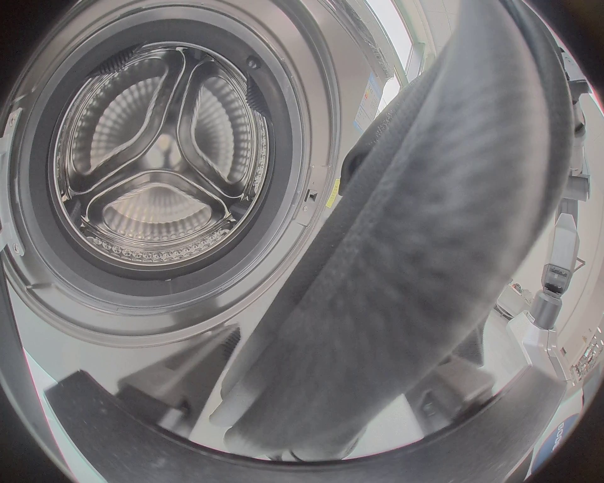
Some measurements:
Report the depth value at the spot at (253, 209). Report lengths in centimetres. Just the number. 26.9
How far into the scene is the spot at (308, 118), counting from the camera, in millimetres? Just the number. 181
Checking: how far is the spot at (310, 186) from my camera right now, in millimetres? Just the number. 246
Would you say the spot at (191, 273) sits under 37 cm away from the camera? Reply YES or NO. YES
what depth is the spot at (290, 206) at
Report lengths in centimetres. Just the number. 23.4
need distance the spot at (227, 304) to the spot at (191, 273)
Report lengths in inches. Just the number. 3.0
